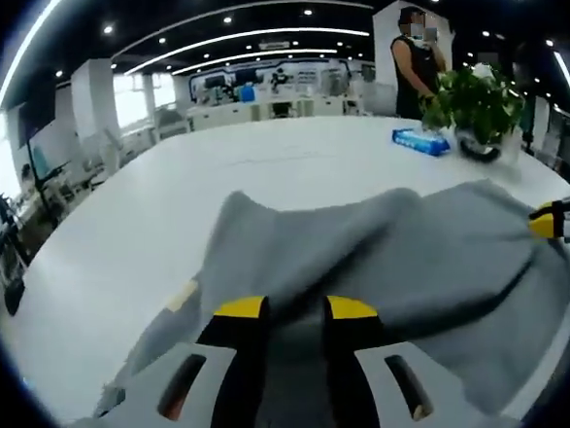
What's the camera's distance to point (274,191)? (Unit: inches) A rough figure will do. 13 inches.
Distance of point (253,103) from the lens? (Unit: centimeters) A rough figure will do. I'd say 261 centimeters.
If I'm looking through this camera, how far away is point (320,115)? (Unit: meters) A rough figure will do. I'd say 2.43 meters.
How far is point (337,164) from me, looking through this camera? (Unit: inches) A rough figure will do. That's 15 inches.
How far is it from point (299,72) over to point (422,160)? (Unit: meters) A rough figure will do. I get 5.98 meters.
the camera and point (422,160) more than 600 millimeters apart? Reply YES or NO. NO.
